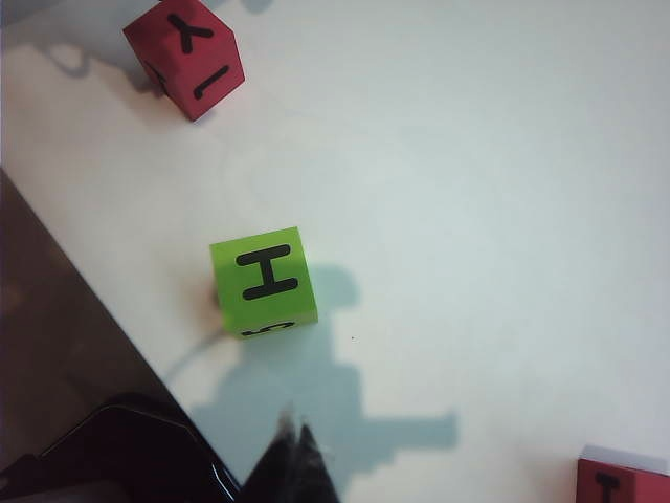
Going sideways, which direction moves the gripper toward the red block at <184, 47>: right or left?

left

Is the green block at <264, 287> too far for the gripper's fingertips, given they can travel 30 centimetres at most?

no

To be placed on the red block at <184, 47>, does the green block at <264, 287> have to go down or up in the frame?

up

